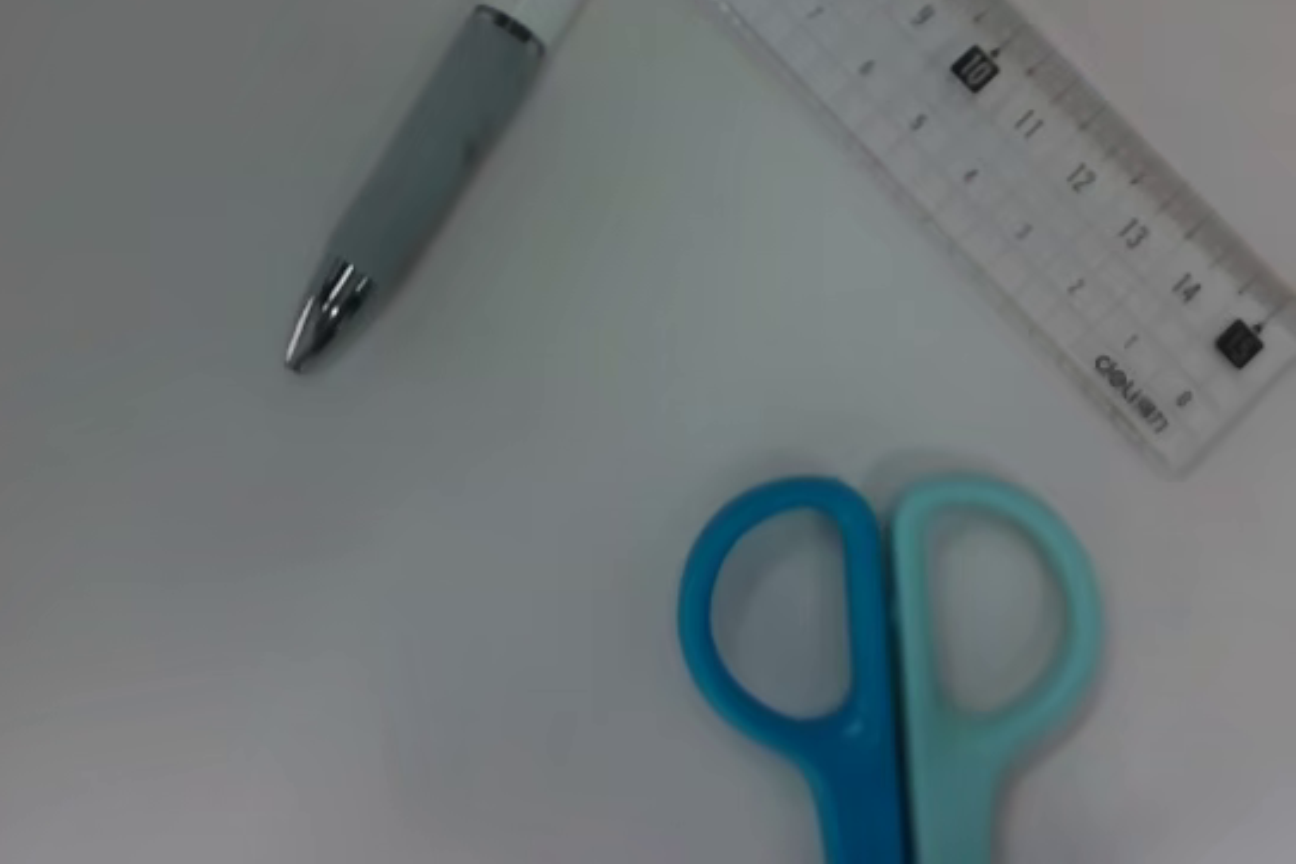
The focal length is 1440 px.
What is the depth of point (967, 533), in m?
0.191
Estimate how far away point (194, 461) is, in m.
0.197
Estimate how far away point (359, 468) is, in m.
0.195
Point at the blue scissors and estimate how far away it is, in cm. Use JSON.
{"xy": [891, 638], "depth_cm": 18.6}
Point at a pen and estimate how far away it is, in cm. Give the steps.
Location: (461, 137)
Endpoints: (467, 19), (540, 64)
Size in pixels = √((540 - 467)² + (64 - 19)²) = 86 px
Real size ≈ 1.2 cm
Depth = focal length · real size / size in pixels = 1440 · 1.2 / 86 = 20.1 cm
